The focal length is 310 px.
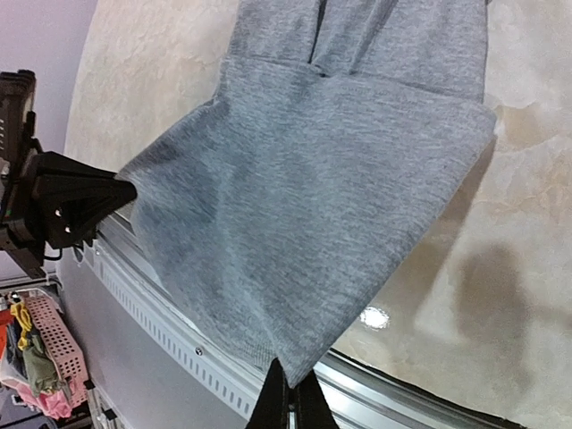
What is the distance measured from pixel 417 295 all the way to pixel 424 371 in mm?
59

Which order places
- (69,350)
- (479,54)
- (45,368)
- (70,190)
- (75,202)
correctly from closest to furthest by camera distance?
(479,54)
(70,190)
(75,202)
(45,368)
(69,350)

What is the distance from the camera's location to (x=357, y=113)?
18.7 centimetres

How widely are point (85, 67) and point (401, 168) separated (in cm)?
64.7

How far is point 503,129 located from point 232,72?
0.213 meters

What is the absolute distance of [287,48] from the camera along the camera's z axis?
0.217 m

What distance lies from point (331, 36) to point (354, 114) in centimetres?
6.7

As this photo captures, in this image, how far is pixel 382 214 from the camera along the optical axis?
0.159m

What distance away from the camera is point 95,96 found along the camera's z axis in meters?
0.448

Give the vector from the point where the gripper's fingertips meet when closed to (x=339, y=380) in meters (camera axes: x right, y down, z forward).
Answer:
(0.041, 0.083, 0.127)

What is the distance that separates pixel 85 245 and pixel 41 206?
15.25 inches

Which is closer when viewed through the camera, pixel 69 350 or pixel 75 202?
pixel 75 202

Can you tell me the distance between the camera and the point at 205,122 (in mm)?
242

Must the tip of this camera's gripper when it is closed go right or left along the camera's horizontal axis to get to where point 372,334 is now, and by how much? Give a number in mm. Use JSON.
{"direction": "right", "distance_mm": 60}

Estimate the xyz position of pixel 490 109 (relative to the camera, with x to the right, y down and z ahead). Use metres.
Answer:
(0.124, -0.064, 0.151)

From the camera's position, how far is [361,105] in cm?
18.6

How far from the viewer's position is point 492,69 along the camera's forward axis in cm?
14.7

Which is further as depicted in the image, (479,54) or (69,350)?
(69,350)

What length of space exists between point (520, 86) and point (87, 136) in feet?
2.006

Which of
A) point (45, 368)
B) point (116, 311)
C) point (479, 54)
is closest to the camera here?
point (479, 54)

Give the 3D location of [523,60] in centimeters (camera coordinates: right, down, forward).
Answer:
(14.8, -9.6, 13.5)

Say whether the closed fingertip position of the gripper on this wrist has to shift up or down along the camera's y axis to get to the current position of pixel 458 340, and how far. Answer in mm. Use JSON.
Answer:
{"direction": "down", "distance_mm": 33}

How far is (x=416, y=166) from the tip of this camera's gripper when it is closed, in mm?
124

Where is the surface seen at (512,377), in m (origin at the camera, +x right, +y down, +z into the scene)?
(0.153, 0.111, 0.147)

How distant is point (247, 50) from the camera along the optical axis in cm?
23.6

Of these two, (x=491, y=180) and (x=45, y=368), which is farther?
(x=45, y=368)

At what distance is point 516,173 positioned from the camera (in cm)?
14.7
